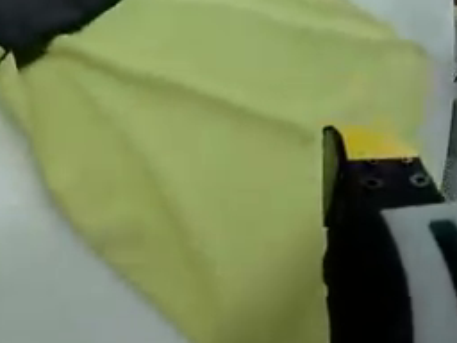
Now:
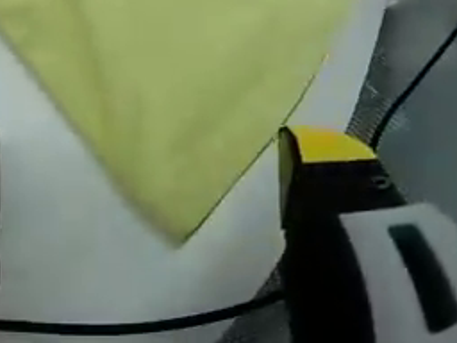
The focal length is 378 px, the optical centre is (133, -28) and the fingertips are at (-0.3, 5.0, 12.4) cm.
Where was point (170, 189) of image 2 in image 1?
out of view
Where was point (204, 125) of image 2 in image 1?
[301, 305]
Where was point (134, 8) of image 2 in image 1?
[230, 204]
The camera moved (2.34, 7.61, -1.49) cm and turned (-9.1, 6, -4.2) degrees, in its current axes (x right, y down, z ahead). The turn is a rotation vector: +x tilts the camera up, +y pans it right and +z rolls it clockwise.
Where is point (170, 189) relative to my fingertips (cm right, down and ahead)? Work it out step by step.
Same point in image 1: out of view, so can't triangulate
Depth by eye ≈ 13.7 cm
Right of the camera ≈ 1.5 cm
Down from the camera ≈ 9.0 cm
From the fingertips = (right, down, depth) - fingertips = (1.5, 9.0, 13.7) - (-0.3, 5.0, 12.4) = (1.8, 4.0, 1.3) cm
Would the fingertips close on that exact spot? no
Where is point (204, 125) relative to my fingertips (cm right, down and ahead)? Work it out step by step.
Same point in image 1: (301, 305)
Lens distortion: too large to triangulate
Depth by eye ≈ 16.5 cm
Right of the camera ≈ 3.3 cm
Down from the camera ≈ 7.2 cm
From the fingertips = (right, down, depth) - fingertips = (3.3, 7.2, 16.5) - (-0.3, 5.0, 12.4) = (3.6, 2.2, 4.1) cm
Would the fingertips close on that exact spot? no
